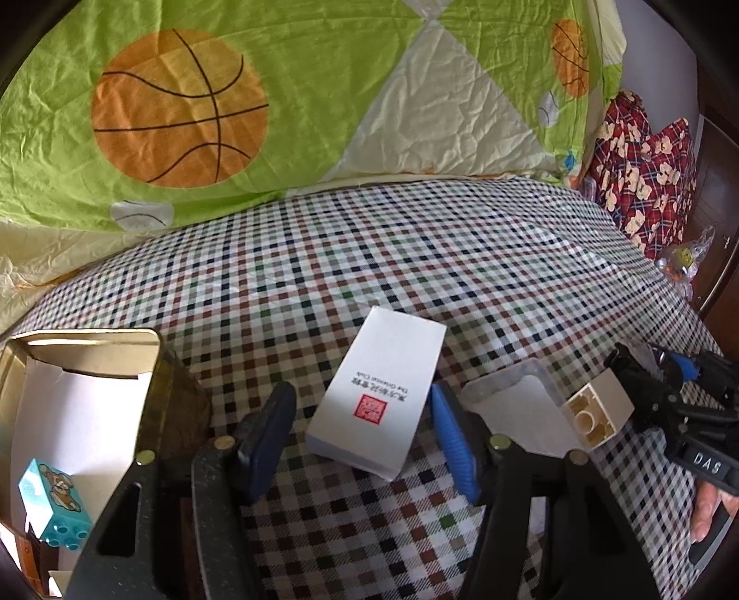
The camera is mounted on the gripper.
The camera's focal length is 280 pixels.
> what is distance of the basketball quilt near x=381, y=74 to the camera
I'd estimate 19.2 cm.
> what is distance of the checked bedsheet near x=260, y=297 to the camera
I'd estimate 18.5 cm.
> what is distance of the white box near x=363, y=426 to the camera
I'd estimate 10.4 cm.
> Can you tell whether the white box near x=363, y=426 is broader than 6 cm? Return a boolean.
False
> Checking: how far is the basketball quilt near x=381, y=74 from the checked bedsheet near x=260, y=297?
They're about 23.1 cm apart.
